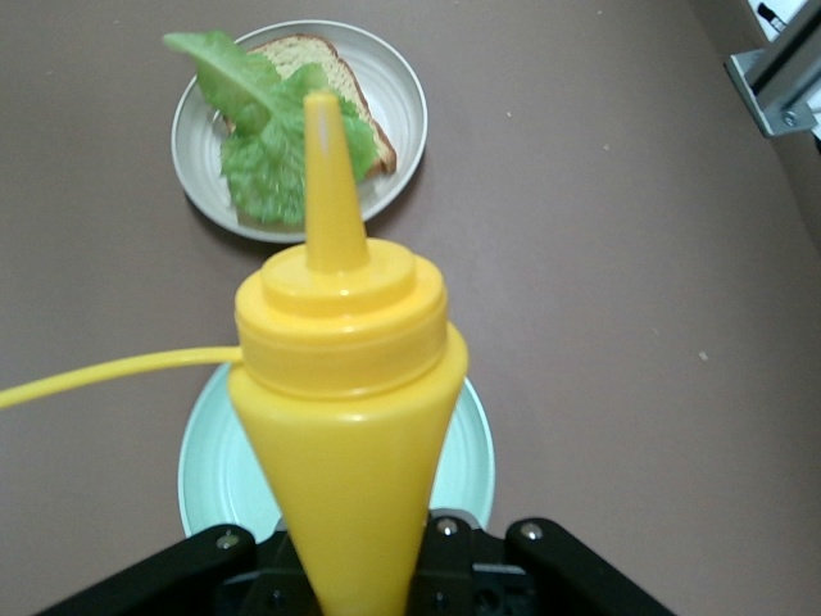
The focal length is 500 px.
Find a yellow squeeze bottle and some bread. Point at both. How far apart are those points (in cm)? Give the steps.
Yellow squeeze bottle: at (347, 384), depth ~ 7.7 cm
Bread: at (289, 51), depth ~ 39.4 cm
Offset in the image plane ~ 23.5 cm
Depth offset = 39.4 - 7.7 = 31.7 cm
Total distance = sqrt(offset in the image plane**2 + depth offset**2) = sqrt(23.5**2 + 31.7**2) = 39.5 cm
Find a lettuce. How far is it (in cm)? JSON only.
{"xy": [240, 84], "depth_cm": 35.3}
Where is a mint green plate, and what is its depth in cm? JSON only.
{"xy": [223, 488], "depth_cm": 31.8}
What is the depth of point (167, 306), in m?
0.367
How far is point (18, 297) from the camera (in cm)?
37.2
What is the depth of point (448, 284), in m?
0.366
